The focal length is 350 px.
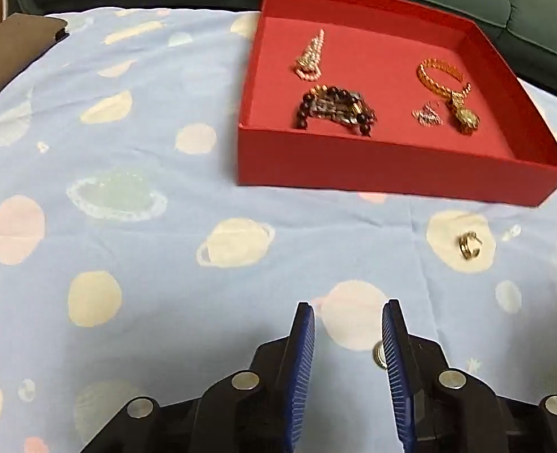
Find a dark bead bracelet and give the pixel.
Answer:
[337,107]

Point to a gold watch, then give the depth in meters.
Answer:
(465,117), 0.262 meters

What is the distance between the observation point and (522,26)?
2.191 ft

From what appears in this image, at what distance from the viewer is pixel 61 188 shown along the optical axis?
8.16 inches

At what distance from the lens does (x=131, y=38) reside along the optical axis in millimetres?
301

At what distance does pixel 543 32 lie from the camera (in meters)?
0.66

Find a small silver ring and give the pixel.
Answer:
(379, 353)

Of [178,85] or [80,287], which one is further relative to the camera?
[178,85]

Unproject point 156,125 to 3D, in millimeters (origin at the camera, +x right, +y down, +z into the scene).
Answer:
(-92, -73, 242)

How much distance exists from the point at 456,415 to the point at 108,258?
0.19 m

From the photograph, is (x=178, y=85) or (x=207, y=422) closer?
(x=207, y=422)

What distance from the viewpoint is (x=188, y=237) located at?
0.651ft

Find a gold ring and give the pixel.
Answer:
(468, 244)

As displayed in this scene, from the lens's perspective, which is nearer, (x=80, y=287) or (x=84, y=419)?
(x=84, y=419)

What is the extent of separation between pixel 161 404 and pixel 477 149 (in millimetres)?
297

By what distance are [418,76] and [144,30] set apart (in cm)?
28.9

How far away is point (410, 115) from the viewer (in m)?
0.27

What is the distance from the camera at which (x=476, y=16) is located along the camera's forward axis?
68.5 centimetres

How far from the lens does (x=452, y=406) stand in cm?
6.5

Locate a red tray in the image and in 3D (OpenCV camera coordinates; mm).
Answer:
(393, 172), at (70, -33, 204)

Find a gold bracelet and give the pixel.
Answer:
(439,75)

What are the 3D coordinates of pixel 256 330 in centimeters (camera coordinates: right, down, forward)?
(-1.2, 5.2, 17.4)

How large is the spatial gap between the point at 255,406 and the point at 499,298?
18.6 cm
